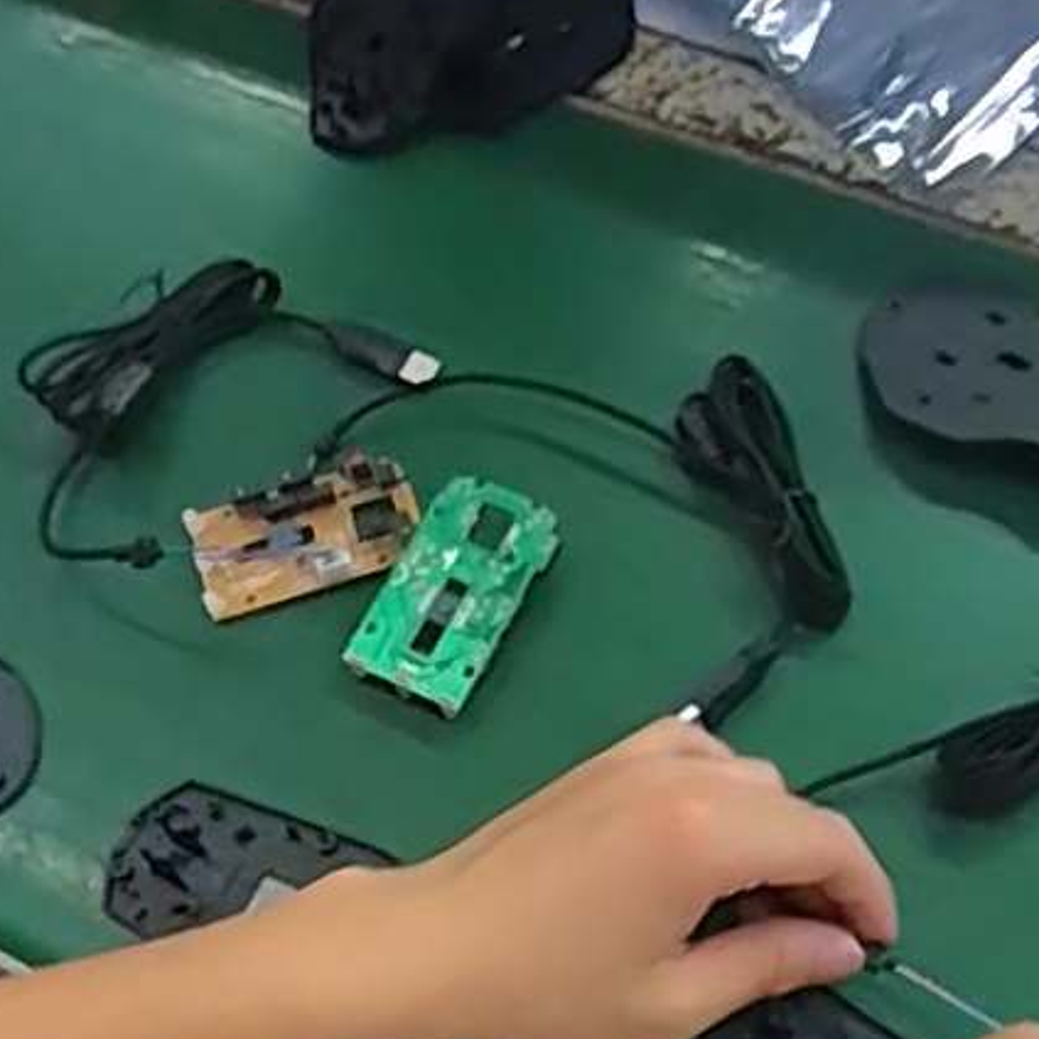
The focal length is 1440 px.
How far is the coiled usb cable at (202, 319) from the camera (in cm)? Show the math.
Opposite edges: (42, 549), (378, 329)
Physical span ≈ 15.0 cm
Apparent span = √((378 − 42)² + (549 − 329)²) = 402 px
Depth = focal length × physical span / apparent span = 1440 × 15.0 / 402 = 53.7 cm
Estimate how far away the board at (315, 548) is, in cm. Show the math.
Opposite edges: (194, 569), (416, 496)
Physical span ≈ 8.3 cm
Apparent span = √((416 − 194)² + (569 − 496)²) = 234 px
Depth = focal length × physical span / apparent span = 1440 × 8.3 / 234 = 51.1 cm
